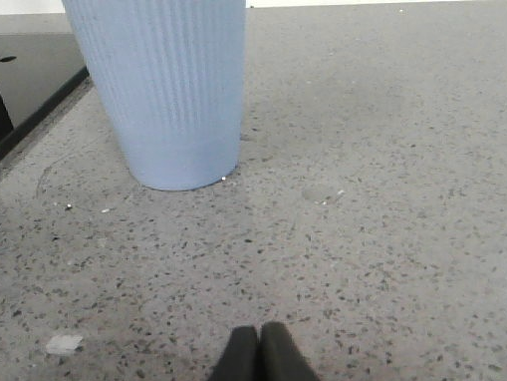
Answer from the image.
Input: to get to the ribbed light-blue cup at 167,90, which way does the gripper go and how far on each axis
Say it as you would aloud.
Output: thirty-seven millimetres to the left, fifty-four millimetres up and one hundred five millimetres forward
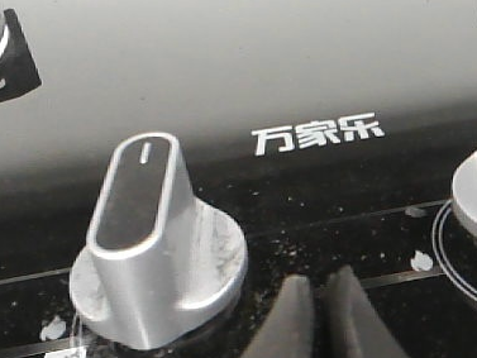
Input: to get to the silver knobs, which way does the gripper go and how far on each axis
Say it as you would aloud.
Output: thirty-four millimetres to the left, eight millimetres up and eighteen millimetres forward
